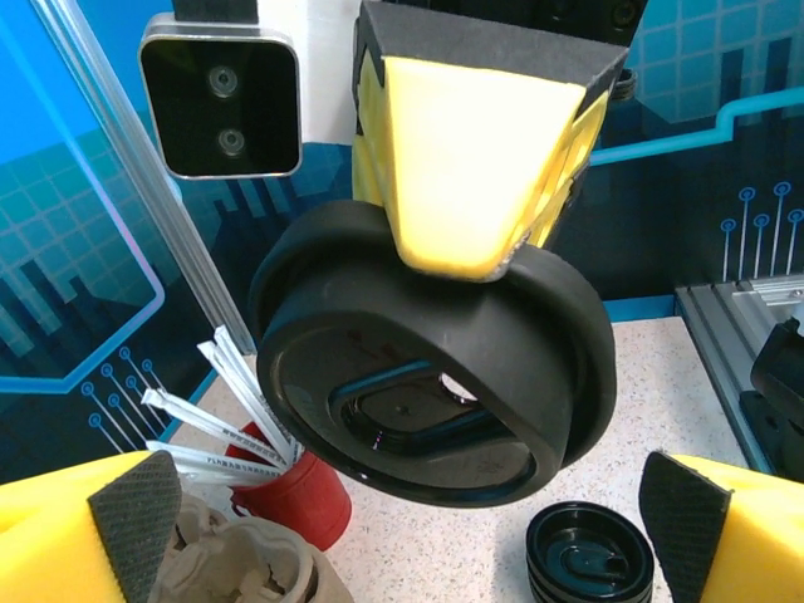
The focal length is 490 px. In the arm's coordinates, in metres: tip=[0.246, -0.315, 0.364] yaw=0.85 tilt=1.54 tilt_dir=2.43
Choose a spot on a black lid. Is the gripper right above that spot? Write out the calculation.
Black lid: pixel (587, 553)
Where the gripper would land: below the image
Offset right in the image ≈ 0.058 m
Offset up in the image ≈ 0.171 m
Image right, in the arm's axes = (cos(yaw), sin(yaw)) = (cos(0.85), sin(0.85)) = (0.660, 0.751)
Image up, in the arm's axes = (-sin(yaw), cos(yaw)) = (-0.751, 0.660)
Move = offset right · image right + offset up · image up = 0.058 · (0.660, 0.751) + 0.171 · (-0.751, 0.660) = (-0.090, 0.156) m
New position = tip + move = (0.246, -0.315) + (-0.090, 0.156) = (0.156, -0.159) m
Distance to move = √((-0.090)² + 0.156²) = 0.180 m
Lined up (within 0.02 m)? 0.180 ≥ 0.02, so no
